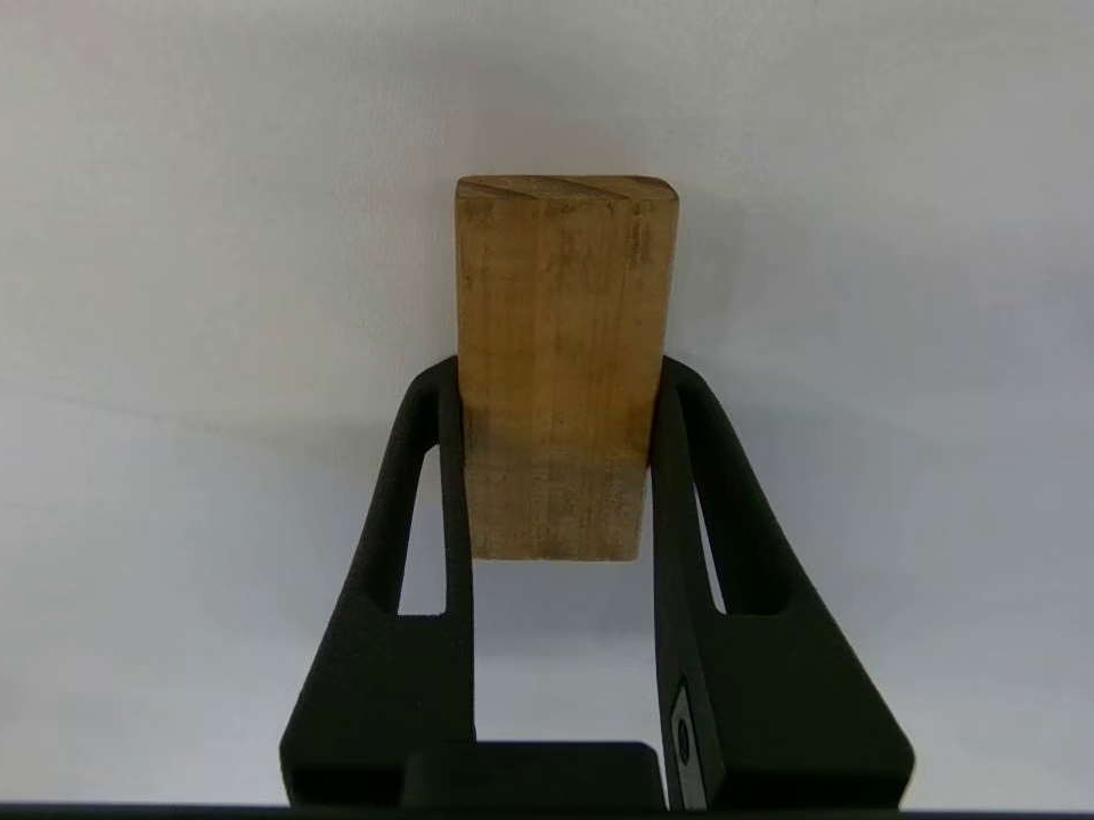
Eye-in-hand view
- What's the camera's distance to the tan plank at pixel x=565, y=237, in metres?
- The camera is 0.113 metres from the tan plank at pixel x=565, y=237.
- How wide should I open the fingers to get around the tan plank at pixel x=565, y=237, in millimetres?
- Just about 33 millimetres.
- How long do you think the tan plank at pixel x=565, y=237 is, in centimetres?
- around 7.0 centimetres
